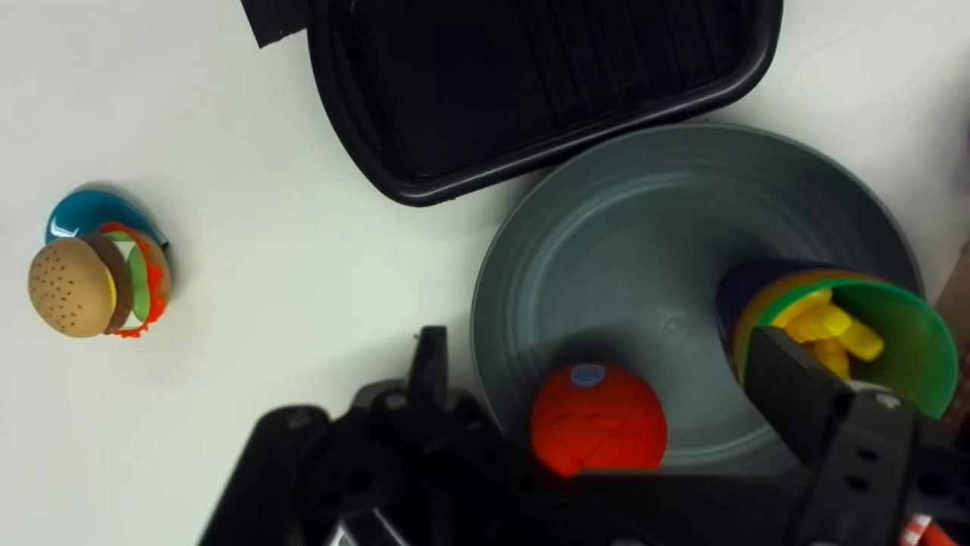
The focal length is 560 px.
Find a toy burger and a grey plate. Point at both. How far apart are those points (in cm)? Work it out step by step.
Toy burger: pixel (99, 285), depth ≈ 34.9 cm
Grey plate: pixel (688, 199), depth ≈ 33.6 cm
Offset in the image plane ≈ 36.8 cm
Depth offset = 34.9 - 33.6 = 1.3 cm
Distance = √(offset in the image plane² + depth offset²) = √(36.8² + 1.3²) = 36.8 cm
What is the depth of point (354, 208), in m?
0.38
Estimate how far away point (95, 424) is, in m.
0.46
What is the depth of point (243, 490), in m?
0.09
